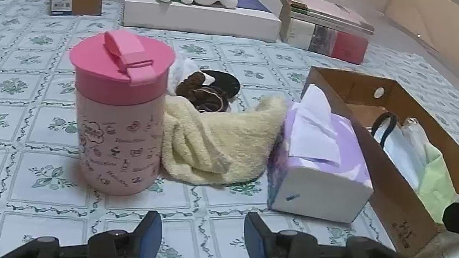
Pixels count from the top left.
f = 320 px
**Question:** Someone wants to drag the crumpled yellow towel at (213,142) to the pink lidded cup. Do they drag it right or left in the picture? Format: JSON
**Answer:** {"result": "left"}

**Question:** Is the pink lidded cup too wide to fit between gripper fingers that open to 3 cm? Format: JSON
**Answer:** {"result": true}

